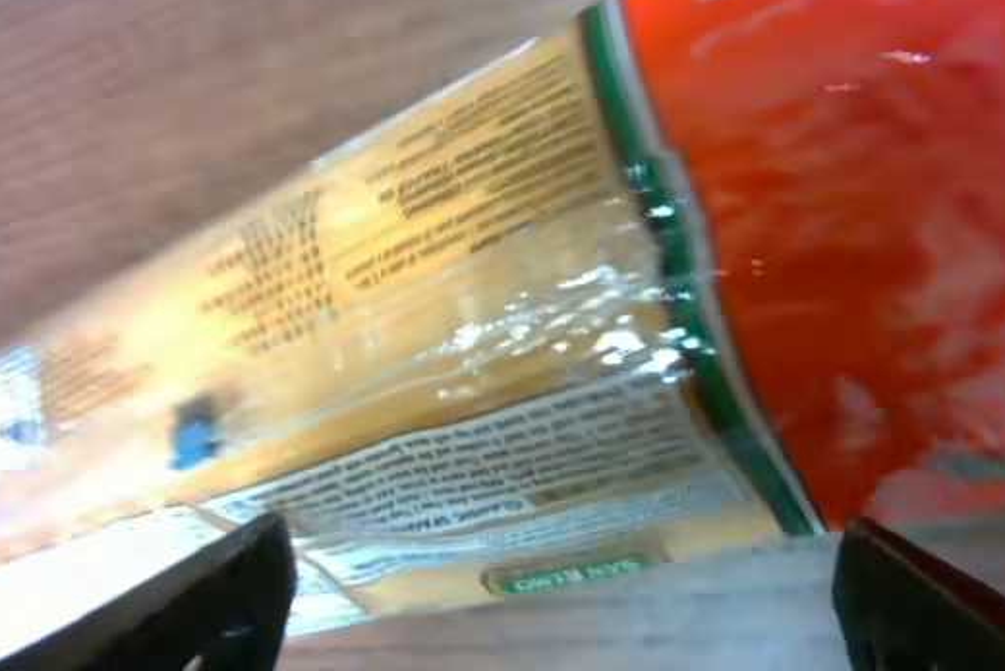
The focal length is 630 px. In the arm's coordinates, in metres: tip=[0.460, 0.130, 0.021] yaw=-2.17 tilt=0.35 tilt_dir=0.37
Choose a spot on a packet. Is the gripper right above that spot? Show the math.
Packet: pixel (727, 287)
Spot straight below the gripper: (570, 528)
Offset right in the image ≈ 0.021 m
Offset up in the image ≈ 0.041 m
Image right, in the arm's axes = (cos(yaw), sin(yaw)) = (cos(-2.17), sin(-2.17)) = (-0.564, -0.826)
Image up, in the arm's axes = (-sin(yaw), cos(yaw)) = (0.826, -0.564)
Move = offset right · image right + offset up · image up = 0.021 · (-0.564, -0.826) + 0.041 · (0.826, -0.564) = (0.022, -0.040) m
New position = tip + move = (0.460, 0.130) + (0.022, -0.040) = (0.482, 0.090) m
Length of the move = √(0.022² + (-0.040)²) = 0.046 m
Lined up (within 0.02 m)? 0.046 ≥ 0.02, so no
